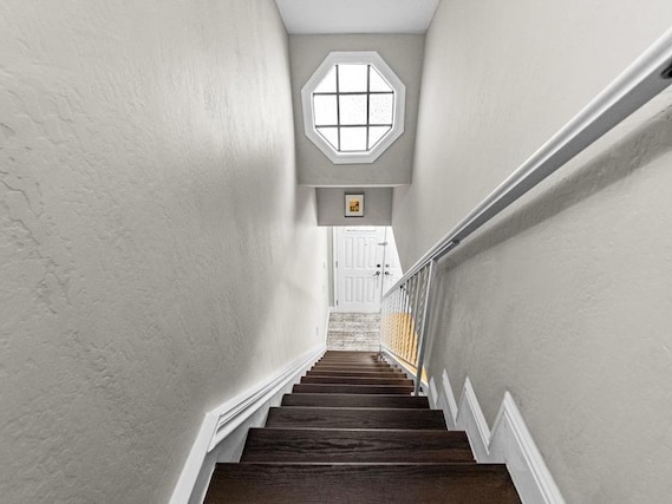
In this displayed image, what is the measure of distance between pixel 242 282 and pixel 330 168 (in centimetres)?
239

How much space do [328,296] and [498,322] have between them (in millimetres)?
5062

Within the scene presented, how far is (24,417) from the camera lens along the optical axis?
43 centimetres

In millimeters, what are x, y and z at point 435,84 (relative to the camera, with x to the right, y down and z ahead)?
(703, -1181, 2325)

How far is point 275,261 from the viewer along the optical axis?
80.5 inches

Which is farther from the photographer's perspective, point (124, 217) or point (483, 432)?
point (483, 432)

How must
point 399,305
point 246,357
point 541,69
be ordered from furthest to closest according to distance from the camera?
1. point 399,305
2. point 246,357
3. point 541,69

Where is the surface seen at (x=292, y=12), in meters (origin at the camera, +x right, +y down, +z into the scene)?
(-0.31, -1.75, 2.46)

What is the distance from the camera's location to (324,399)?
1850mm

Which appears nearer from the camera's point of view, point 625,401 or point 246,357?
point 625,401

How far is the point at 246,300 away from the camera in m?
1.37

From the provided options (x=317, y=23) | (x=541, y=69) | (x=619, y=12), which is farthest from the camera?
(x=317, y=23)

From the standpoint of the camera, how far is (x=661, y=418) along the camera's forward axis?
0.47 m

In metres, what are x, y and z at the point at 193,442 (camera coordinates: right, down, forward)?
(-0.36, 0.48, 0.86)

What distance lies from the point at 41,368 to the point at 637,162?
3.01ft

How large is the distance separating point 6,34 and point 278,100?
2047 millimetres

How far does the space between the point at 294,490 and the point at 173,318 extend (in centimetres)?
54

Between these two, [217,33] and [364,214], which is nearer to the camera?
[217,33]

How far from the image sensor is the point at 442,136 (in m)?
2.08

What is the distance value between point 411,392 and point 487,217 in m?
1.58

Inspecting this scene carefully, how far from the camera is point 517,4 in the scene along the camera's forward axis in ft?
3.35

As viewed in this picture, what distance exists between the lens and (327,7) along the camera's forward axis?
2.45 metres

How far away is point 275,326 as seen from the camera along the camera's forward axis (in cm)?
199
